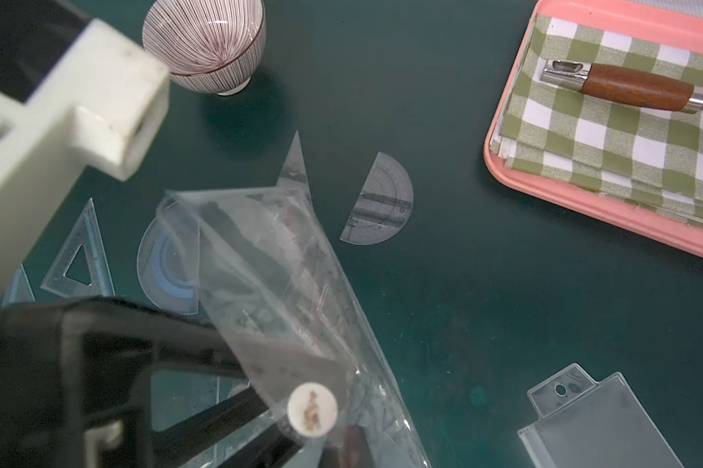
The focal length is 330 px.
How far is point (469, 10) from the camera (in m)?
0.360
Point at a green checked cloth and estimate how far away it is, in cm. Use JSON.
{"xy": [685, 165], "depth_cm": 28.1}
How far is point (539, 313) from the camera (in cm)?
26.4
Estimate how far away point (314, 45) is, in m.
0.361
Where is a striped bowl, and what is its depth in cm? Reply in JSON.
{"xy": [204, 23], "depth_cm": 33.4}
